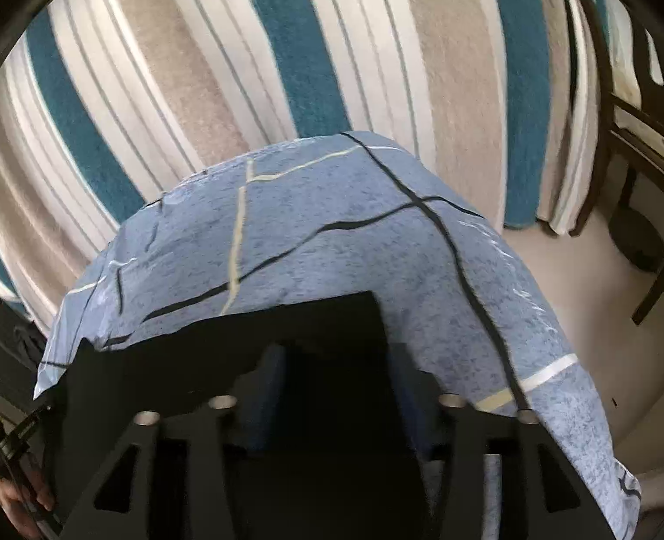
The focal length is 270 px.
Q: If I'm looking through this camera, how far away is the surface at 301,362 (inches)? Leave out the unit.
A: 4.4
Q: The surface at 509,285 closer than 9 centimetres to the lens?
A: no
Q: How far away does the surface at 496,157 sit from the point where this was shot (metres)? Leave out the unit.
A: 0.451
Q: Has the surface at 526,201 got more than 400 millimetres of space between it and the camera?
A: yes
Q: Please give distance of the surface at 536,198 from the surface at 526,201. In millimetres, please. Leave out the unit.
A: 41
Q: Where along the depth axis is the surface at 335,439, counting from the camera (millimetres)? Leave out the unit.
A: 90
